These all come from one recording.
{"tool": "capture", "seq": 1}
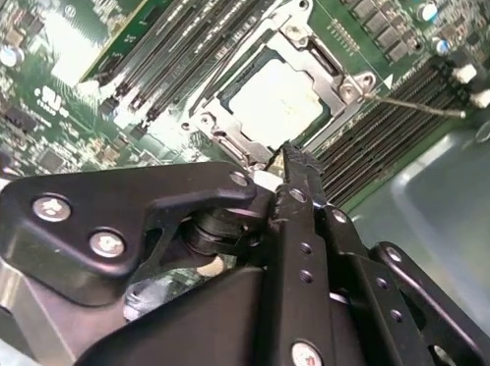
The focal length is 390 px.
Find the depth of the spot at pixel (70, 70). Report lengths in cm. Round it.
22
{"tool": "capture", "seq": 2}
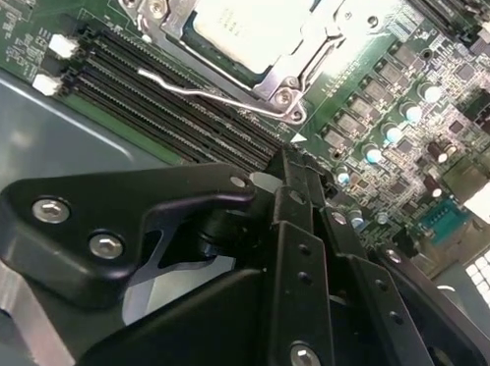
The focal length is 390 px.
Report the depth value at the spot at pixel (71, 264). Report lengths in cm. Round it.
7
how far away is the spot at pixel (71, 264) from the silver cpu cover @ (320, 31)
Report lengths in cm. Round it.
15
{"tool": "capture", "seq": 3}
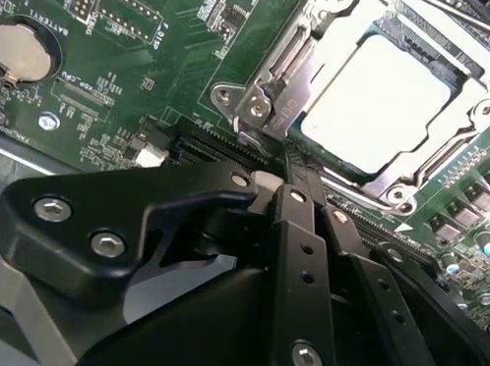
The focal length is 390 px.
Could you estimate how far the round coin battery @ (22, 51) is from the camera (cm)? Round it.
14
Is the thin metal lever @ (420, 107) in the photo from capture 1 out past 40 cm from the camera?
no
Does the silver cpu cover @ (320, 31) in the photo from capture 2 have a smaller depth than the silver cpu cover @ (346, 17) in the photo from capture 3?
no
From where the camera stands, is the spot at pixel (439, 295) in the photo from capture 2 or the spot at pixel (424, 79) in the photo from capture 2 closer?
spot at pixel (439, 295) in the photo from capture 2
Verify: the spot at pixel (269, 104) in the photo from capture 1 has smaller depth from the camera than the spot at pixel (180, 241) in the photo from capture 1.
no
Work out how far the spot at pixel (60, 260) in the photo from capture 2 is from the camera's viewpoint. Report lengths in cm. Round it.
7
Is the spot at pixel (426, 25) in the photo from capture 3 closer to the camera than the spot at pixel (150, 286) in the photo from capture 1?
yes
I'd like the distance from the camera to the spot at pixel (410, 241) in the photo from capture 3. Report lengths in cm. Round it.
18
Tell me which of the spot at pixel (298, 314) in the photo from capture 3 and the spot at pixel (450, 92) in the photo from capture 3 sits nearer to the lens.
spot at pixel (298, 314) in the photo from capture 3
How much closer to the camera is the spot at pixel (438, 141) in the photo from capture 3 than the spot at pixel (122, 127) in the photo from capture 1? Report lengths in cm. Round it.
7
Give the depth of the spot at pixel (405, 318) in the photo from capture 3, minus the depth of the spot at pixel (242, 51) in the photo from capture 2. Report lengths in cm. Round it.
-10
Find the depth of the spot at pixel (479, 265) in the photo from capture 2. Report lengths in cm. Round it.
20
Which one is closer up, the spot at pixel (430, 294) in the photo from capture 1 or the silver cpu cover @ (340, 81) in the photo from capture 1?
spot at pixel (430, 294) in the photo from capture 1
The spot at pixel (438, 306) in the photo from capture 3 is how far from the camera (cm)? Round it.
10
